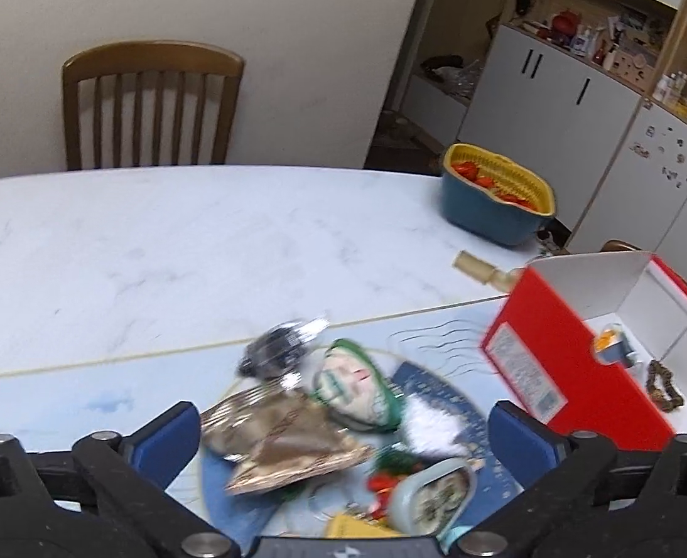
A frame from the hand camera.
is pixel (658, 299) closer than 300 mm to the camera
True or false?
false
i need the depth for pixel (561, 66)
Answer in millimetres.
2044 mm from the camera.
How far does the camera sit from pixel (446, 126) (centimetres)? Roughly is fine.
Looks like 285 cm.
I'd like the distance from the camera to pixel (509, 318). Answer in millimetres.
Roughly 416 mm from the viewpoint.
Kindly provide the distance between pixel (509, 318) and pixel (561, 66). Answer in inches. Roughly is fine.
87 in or so.
